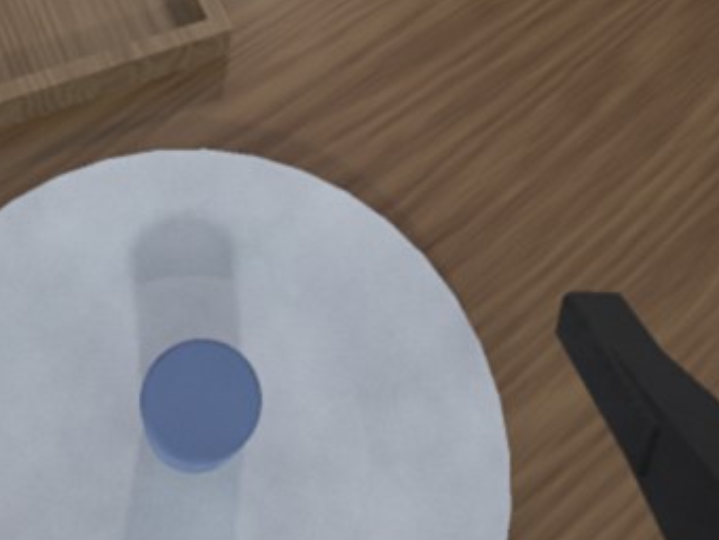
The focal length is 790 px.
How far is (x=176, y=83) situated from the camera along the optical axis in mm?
292

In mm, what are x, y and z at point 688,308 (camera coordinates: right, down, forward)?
(120, 13, 311)

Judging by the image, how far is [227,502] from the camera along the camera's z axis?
0.250m

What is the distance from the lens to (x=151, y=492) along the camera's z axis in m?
0.245

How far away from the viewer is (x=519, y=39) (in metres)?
0.333

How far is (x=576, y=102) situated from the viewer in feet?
1.079

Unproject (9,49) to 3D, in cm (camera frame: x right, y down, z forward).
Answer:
(-13.1, -8.2, 27.7)

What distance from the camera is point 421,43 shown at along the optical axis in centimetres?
32.2

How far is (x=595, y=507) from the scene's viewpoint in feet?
0.921

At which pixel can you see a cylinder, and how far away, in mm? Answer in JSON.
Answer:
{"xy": [199, 405], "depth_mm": 211}

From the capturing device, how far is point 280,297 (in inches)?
10.72
